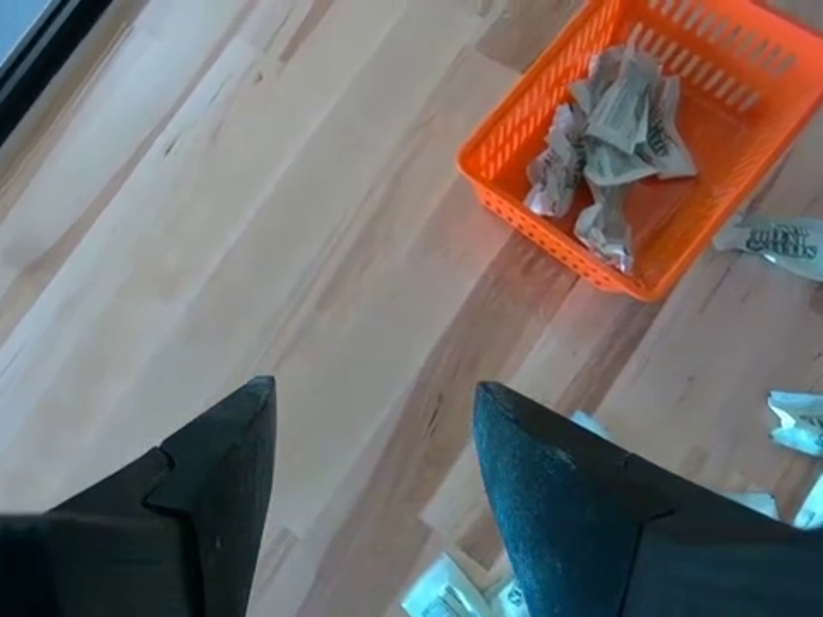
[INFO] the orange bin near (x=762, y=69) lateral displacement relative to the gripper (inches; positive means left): -8.2
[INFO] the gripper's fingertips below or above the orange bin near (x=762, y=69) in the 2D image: below
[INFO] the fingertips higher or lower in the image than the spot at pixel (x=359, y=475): higher
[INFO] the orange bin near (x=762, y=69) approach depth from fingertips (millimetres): 210
